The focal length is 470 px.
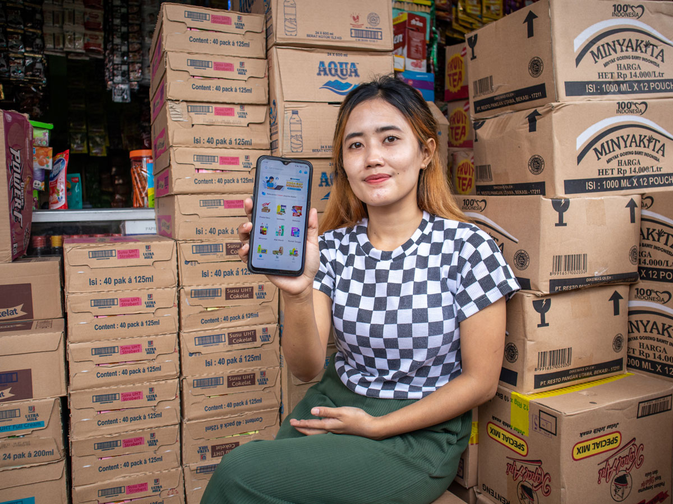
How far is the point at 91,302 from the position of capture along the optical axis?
1586 mm

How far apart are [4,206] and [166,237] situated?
525 mm

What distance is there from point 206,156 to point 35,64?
1279 millimetres

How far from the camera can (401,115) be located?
1.16 metres

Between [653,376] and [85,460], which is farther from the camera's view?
[85,460]

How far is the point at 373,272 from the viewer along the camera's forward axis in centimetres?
115

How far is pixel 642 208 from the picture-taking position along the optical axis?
1.23 meters

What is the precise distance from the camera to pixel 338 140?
126 centimetres

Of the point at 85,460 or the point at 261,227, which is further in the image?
the point at 85,460

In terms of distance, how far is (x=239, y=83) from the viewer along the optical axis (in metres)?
1.71

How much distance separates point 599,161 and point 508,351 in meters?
0.53

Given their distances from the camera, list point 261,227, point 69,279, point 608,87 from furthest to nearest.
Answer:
1. point 69,279
2. point 608,87
3. point 261,227

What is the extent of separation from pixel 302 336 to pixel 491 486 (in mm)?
653

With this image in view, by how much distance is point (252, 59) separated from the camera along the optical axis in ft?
5.66

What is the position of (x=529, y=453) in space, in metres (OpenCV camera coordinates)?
(0.44, 0.47, 1.09)

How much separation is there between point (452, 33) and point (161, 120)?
198 cm

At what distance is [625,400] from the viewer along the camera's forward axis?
1.08 metres

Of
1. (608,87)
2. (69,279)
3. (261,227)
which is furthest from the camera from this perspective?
(69,279)

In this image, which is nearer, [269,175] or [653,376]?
[269,175]

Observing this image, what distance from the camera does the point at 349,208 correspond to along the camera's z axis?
4.41 ft

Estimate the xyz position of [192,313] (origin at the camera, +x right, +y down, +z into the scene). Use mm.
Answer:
(-521, 224, 1703)

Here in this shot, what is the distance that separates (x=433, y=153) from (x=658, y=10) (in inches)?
27.3

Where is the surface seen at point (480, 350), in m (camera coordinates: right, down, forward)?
(0.31, 0.21, 1.02)
